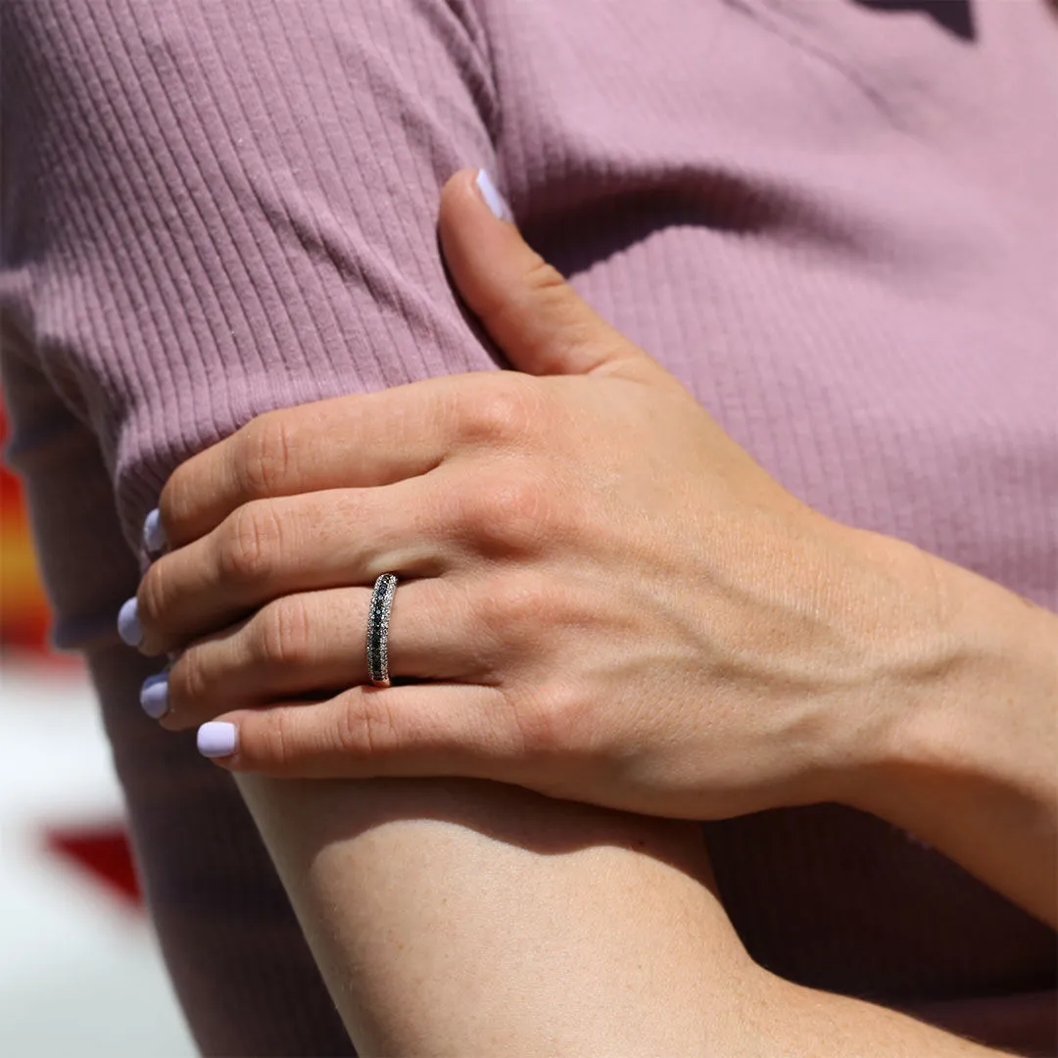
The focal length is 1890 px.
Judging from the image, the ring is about 20 mm long.
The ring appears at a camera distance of 327 mm.
